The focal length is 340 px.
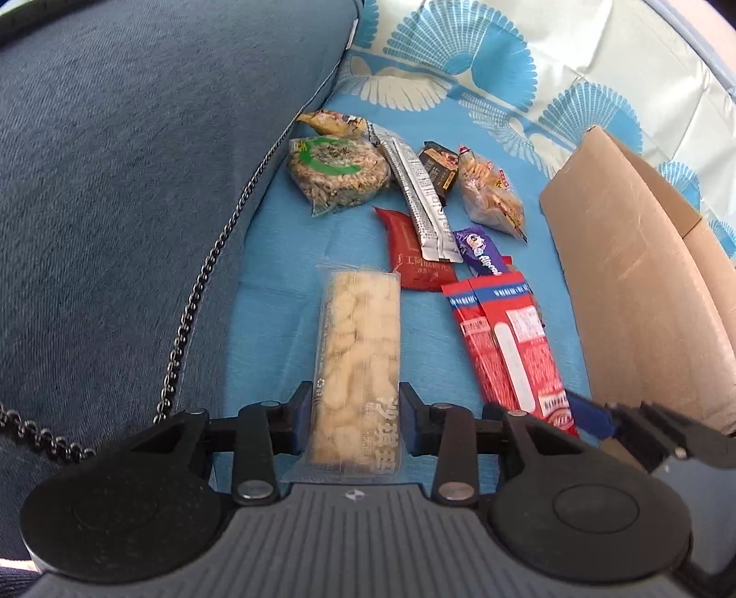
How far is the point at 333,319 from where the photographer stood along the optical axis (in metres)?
0.16

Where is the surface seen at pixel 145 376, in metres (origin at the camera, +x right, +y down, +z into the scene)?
(-0.076, 0.024, 0.103)

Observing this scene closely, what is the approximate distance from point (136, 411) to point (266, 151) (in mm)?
188

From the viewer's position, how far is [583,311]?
26.3cm

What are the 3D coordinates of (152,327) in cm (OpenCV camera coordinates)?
(-7.5, 0.7, 10.9)

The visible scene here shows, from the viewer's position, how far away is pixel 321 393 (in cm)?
13.7

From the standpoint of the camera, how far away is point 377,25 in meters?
0.40

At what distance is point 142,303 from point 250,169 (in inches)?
4.88

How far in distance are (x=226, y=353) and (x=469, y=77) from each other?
21.08 inches

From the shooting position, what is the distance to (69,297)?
6.3 centimetres

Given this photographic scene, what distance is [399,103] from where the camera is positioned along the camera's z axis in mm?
420

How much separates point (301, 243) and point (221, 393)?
0.12 metres

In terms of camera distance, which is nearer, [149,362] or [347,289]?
[149,362]

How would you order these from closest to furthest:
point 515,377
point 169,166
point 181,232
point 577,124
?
1. point 169,166
2. point 181,232
3. point 515,377
4. point 577,124

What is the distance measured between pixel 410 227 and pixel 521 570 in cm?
23.2

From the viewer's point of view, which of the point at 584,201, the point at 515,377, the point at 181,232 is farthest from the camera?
the point at 584,201

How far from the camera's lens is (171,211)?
0.11 metres

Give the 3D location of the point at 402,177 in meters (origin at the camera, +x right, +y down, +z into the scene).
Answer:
(0.036, -0.107, 0.264)

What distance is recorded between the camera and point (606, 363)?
21.9 cm

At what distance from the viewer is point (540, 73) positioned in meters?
0.42

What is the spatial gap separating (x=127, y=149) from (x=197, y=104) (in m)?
0.04

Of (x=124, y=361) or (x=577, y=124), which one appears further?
(x=577, y=124)

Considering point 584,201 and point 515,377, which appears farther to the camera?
point 584,201
